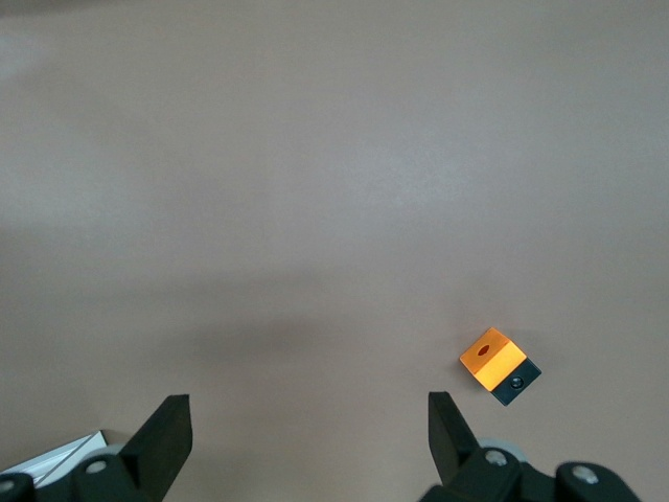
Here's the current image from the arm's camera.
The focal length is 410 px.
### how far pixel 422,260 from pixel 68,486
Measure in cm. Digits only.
55.4

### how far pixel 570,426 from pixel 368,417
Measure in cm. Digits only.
32.1

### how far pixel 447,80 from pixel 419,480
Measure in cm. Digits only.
62.7

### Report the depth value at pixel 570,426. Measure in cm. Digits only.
63.6

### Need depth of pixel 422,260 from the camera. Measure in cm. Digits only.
61.6

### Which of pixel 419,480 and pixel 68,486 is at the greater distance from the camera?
pixel 419,480

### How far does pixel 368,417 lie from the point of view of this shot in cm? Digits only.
64.3

